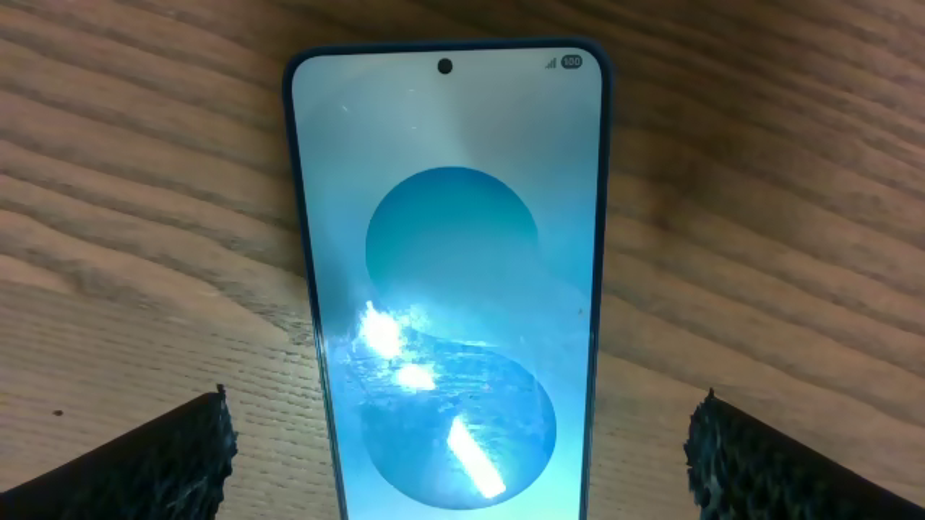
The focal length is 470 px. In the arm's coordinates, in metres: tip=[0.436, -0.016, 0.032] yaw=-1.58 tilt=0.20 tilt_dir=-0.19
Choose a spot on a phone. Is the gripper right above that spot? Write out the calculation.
Phone: at (451, 132)
Where the gripper would land: (458, 357)
Error right in the image ≈ -0.003 m
Error up in the image ≈ 0.058 m
Image right, in the arm's axes = (cos(yaw), sin(yaw)) = (cos(-1.58), sin(-1.58)) = (-0.009, -1.000)
Image up, in the arm's axes = (-sin(yaw), cos(yaw)) = (1.000, -0.009)
Move = error right × image right + error up × image up = -0.003 × (-0.009, -1.000) + 0.058 × (1.000, -0.009) = (0.058, 0.002) m
Goal = tip + move = (0.436, -0.016) + (0.058, 0.002) = (0.494, -0.014) m
Length of the move = √(0.058² + 0.002²) = 0.058 m
Lined up (within 0.02 m)? 0.058 ≥ 0.02, so no
